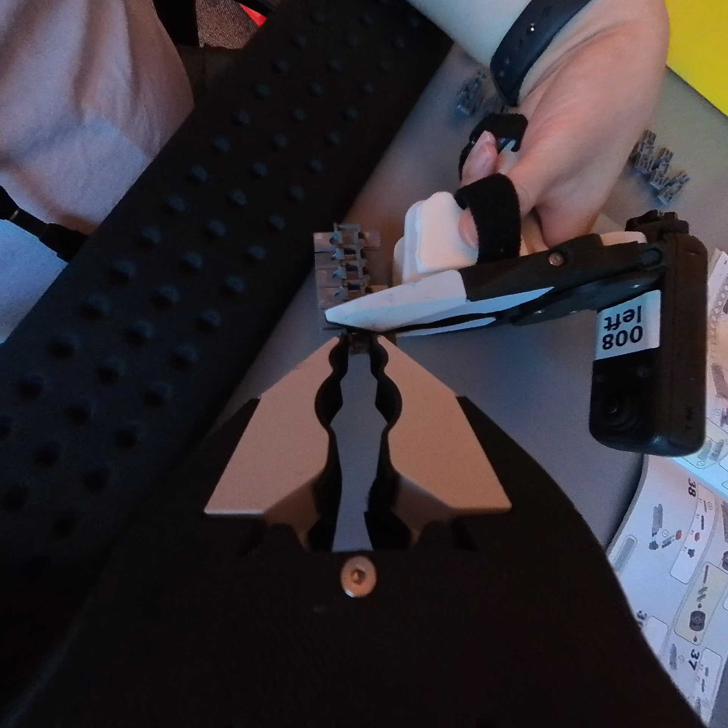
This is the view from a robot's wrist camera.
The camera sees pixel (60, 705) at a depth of 4.1 centimetres.
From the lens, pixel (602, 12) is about 13.1 centimetres away.
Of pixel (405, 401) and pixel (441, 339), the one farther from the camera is pixel (441, 339).
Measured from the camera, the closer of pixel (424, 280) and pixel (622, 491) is pixel (424, 280).
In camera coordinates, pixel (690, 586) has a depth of 21.6 centimetres.
